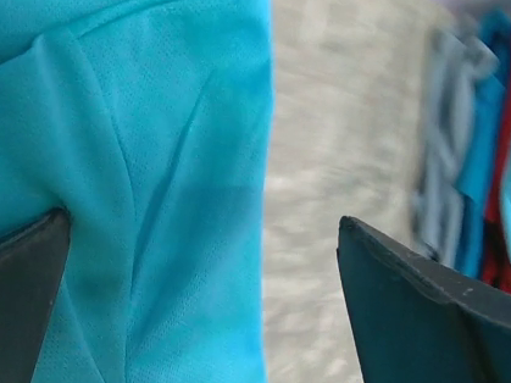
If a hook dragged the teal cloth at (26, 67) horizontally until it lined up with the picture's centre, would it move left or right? Right.
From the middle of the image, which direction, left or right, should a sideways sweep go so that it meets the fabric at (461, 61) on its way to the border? Right.
